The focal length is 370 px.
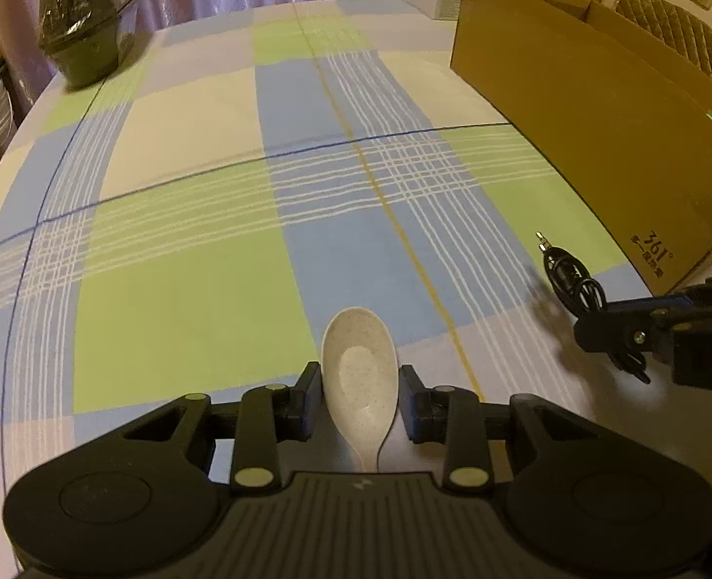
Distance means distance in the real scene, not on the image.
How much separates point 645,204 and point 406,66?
0.29m

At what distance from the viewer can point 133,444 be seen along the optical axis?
64mm

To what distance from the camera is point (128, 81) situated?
0.35 m

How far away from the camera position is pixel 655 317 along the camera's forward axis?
108 mm

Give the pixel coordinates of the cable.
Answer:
(568,277)

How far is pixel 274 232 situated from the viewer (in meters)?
0.22

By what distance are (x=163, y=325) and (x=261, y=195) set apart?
0.11 meters

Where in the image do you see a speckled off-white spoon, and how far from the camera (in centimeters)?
(359,373), 15.6 centimeters

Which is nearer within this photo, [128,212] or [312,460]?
[312,460]

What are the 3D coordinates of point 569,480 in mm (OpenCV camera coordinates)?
(40, 36, 54)

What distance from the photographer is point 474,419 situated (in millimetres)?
85

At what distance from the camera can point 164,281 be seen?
0.20m

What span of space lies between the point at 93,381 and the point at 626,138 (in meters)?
0.37

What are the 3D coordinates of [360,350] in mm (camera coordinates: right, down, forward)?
(2, 26, 159)

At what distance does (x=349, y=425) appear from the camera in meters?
0.14

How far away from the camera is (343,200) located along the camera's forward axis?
24.0 centimetres

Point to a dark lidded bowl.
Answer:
[86, 38]

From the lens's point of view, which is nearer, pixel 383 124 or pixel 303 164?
pixel 303 164

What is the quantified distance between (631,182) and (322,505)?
26.8cm

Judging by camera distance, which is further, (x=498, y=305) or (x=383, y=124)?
(x=383, y=124)
